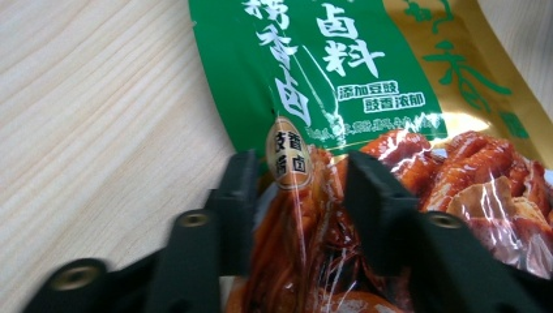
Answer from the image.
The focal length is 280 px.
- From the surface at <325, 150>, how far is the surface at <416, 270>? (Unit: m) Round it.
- ~0.05 metres
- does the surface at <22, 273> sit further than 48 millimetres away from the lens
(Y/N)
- Y.
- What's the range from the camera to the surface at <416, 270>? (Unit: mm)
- Somewhere near 64 millimetres.
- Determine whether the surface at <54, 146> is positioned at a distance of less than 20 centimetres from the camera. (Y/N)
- Y.
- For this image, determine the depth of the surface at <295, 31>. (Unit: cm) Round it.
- Somewhere near 13 centimetres.
